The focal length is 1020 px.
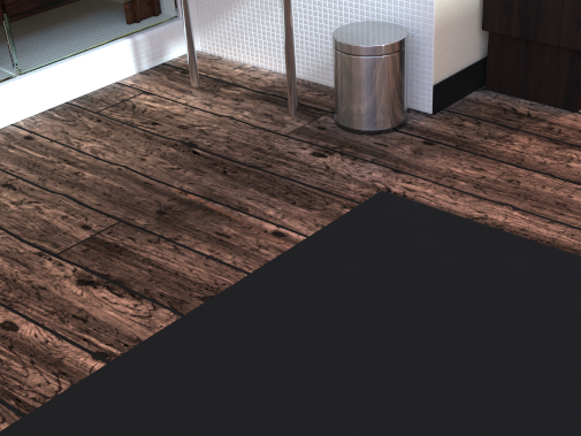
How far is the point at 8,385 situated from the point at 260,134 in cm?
123

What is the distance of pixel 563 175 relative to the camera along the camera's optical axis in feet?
8.89

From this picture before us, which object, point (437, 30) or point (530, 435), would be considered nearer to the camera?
point (530, 435)

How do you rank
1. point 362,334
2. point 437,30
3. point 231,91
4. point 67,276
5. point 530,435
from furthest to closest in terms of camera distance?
point 231,91 > point 437,30 > point 67,276 > point 362,334 > point 530,435

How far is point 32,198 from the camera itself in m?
2.74

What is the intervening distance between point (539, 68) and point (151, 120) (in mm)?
1195

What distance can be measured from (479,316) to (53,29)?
8.64ft

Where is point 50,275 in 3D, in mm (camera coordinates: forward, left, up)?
(2402, 562, -135)

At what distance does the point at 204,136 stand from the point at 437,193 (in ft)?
2.52

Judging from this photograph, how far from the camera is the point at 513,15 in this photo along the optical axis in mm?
3037

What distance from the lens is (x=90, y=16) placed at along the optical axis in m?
3.31

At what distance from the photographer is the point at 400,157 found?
2853 mm

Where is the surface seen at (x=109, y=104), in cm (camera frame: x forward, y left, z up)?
(328, 58, 36)

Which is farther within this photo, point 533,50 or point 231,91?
point 231,91

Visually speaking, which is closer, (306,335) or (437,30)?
(306,335)

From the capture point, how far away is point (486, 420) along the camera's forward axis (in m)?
0.73

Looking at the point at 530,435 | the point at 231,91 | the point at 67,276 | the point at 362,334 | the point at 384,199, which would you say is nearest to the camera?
the point at 530,435

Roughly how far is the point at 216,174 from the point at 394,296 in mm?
1978

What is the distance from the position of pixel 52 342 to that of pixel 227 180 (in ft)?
2.57

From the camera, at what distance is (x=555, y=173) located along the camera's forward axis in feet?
8.94

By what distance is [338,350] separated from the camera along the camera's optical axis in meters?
0.81

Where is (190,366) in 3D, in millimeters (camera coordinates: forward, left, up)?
(799, 78, -116)

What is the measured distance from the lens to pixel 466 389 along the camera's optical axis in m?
0.76
